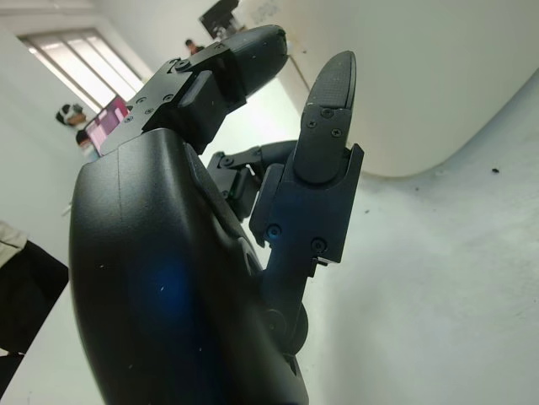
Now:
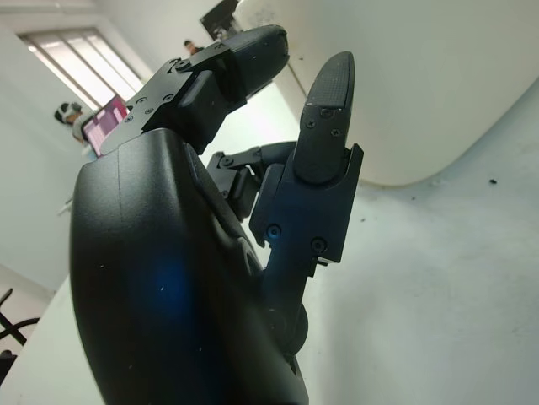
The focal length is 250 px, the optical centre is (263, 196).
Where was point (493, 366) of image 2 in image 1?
[497, 352]
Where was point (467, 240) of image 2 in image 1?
[470, 229]
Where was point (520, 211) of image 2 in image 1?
[522, 199]
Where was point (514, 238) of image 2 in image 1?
[518, 226]
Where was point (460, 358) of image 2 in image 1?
[464, 345]
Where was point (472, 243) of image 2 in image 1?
[475, 232]
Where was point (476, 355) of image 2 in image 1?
[480, 342]
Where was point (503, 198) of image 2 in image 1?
[505, 187]
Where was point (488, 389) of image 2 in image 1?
[493, 375]
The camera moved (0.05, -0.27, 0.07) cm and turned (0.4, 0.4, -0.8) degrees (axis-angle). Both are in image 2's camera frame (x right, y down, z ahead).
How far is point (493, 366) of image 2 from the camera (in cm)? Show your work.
Match in image 1: (497, 352)
Lens distortion: too large to triangulate
Depth by eye ≈ 8.0 cm
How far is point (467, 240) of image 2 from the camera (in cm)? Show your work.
Match in image 1: (470, 229)
Lens distortion: small
Without the rotation = (470, 229) rotated by (-0.4, -0.4, 0.8) degrees = (467, 233)
Shift in y = 233 - 240 = -7 px, too small to triangulate
Depth by eye ≈ 11.0 cm
